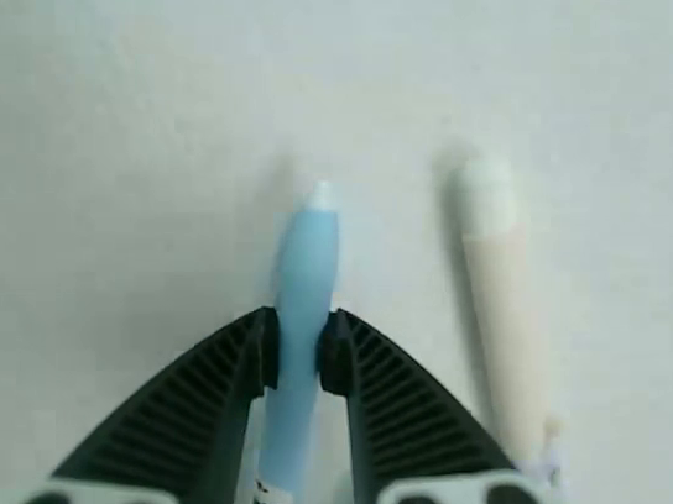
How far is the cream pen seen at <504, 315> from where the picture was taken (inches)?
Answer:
5 in
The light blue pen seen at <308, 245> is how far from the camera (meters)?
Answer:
0.13 m
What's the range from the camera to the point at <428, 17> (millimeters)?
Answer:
116 mm
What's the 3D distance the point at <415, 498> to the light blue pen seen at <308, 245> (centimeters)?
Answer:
6 cm
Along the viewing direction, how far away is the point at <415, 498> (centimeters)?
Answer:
8 cm
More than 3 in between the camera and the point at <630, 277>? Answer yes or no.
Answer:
Yes
